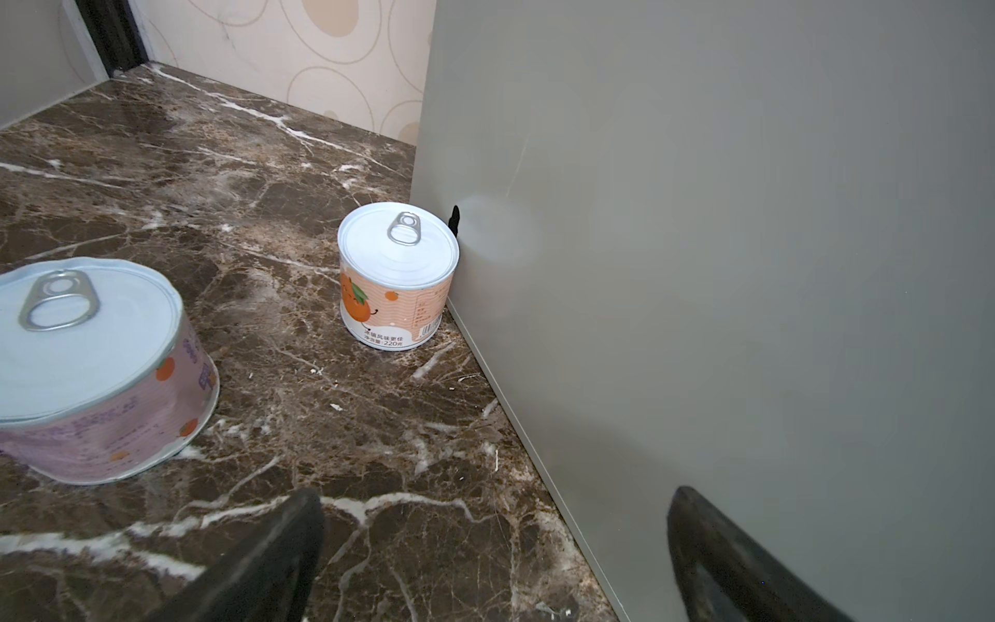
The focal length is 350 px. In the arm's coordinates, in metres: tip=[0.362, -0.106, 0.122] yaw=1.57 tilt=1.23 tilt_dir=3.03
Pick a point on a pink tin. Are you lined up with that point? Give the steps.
Pink tin: at (97, 371)
Going straight down, the gripper lands at: (417, 580)
Gap right in the image ≈ -0.140 m
Gap up in the image ≈ 0.050 m
Image right, in the arm's axes = (cos(yaw), sin(yaw)) = (cos(1.57), sin(1.57)) = (0.001, 1.000)
Image up, in the arm's axes = (-sin(yaw), cos(yaw)) = (-1.000, 0.001)
Move = gap right × image right + gap up × image up = -0.140 × (0.001, 1.000) + 0.050 × (-1.000, 0.001) = (-0.050, -0.140) m
New position = tip + move = (0.362, -0.106) + (-0.050, -0.140) = (0.312, -0.246) m
Distance to move = √((-0.050)² + (-0.140)²) = 0.149 m
Lined up (within 0.02 m)? 0.149 ≥ 0.02, so no
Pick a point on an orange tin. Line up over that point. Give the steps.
Orange tin: at (397, 276)
Going straight down, the gripper lands at: (417, 580)
Gap right in the image ≈ -0.040 m
Gap up in the image ≈ 0.130 m
Image right, in the arm's axes = (cos(yaw), sin(yaw)) = (cos(1.57), sin(1.57)) = (0.001, 1.000)
Image up, in the arm's axes = (-sin(yaw), cos(yaw)) = (-1.000, 0.001)
Move = gap right × image right + gap up × image up = -0.040 × (0.001, 1.000) + 0.130 × (-1.000, 0.001) = (-0.130, -0.040) m
New position = tip + move = (0.362, -0.106) + (-0.130, -0.040) = (0.232, -0.146) m
Distance to move = √((-0.130)² + (-0.040)²) = 0.136 m
Already lined up (within 0.02 m)? 0.136 ≥ 0.02, so no
